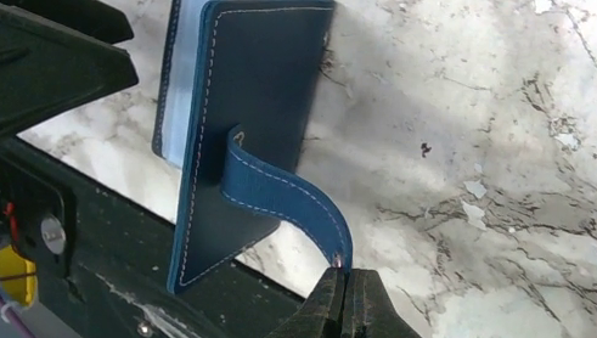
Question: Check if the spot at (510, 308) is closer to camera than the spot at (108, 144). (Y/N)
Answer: Y

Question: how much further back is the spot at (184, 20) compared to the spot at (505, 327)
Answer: roughly 5.5 cm

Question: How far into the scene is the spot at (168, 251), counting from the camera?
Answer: roughly 32.6 cm

